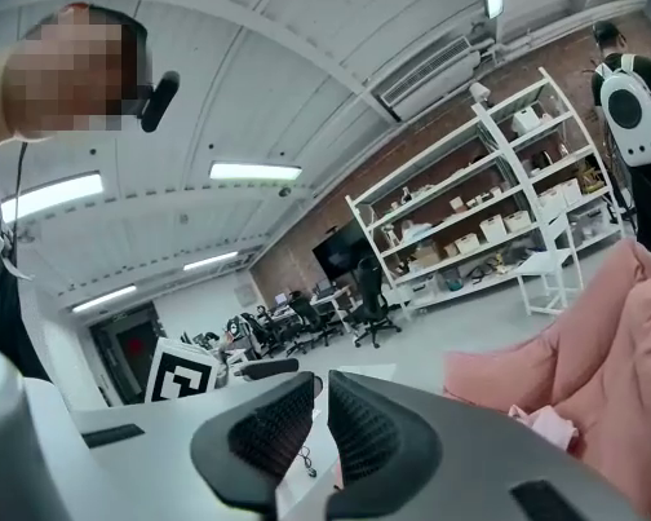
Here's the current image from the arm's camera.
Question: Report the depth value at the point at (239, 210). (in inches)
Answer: 137.6 inches

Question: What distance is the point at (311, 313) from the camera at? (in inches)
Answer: 137.9 inches

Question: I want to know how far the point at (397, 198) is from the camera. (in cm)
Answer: 315.1 centimetres

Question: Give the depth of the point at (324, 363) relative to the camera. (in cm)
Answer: 276.1 centimetres

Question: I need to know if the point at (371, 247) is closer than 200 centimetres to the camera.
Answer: no

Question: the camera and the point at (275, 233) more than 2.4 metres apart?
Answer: yes

